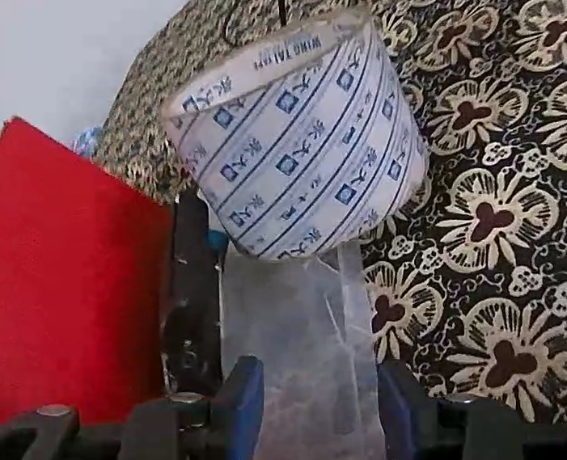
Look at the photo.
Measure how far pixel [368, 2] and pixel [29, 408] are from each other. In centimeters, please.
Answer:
Approx. 28.2 centimeters
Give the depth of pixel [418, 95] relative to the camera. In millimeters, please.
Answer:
Approx. 247 millimeters
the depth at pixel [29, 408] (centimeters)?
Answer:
Approx. 25.1 centimeters
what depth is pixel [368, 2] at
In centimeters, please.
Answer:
Approx. 33.0 centimeters
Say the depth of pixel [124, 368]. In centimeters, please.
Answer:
Approx. 28.9 centimeters
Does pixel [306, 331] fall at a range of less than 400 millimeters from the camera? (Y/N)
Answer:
Y
